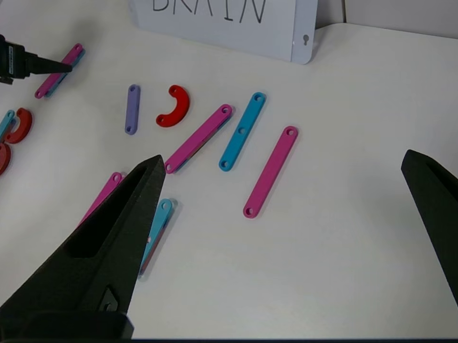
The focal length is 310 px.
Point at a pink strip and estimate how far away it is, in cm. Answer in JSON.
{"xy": [288, 137], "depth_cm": 39.7}
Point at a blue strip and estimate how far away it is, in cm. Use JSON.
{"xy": [258, 98], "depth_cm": 43.5}
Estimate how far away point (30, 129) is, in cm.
57.7
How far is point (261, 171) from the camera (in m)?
0.404
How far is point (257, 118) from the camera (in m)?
0.427
